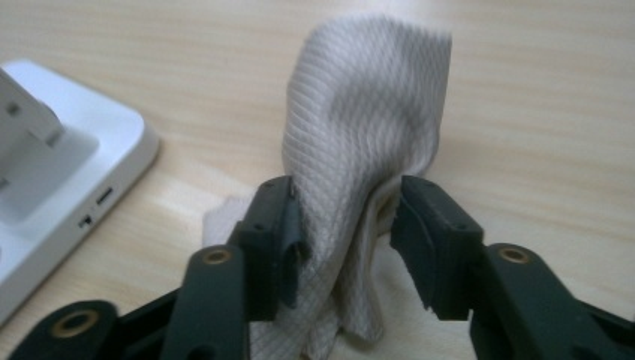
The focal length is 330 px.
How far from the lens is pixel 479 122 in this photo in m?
0.16

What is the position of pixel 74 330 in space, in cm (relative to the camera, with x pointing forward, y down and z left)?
(5.1, 2.4, 3.8)

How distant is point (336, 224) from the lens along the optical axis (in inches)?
3.45

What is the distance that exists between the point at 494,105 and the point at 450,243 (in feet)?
0.40

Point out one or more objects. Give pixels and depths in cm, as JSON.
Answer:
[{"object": "pale waffle-weave cloth", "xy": [360, 141], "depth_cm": 8.9}]

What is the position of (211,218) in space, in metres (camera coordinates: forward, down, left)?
(0.143, 0.017, 0.046)

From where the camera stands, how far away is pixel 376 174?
0.299ft

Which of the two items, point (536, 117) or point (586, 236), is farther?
point (536, 117)

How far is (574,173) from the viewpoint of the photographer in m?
0.14

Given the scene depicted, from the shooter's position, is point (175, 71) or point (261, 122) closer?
point (261, 122)

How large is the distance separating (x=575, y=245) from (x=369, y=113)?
4.16 inches

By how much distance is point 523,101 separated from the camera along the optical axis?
16.3 centimetres

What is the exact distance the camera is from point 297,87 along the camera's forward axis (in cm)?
9.5

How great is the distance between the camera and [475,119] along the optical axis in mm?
160

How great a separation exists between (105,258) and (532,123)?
0.677ft

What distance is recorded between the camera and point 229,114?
17.5 centimetres

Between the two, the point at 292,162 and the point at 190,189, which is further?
the point at 190,189

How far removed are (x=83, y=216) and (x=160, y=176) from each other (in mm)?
36
